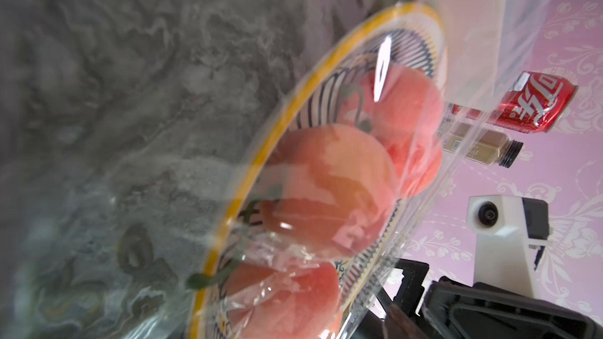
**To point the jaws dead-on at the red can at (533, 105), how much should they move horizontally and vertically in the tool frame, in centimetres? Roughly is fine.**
right 28 cm; up 5 cm

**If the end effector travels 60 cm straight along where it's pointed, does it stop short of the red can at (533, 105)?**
no

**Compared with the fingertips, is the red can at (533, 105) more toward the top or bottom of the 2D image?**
top

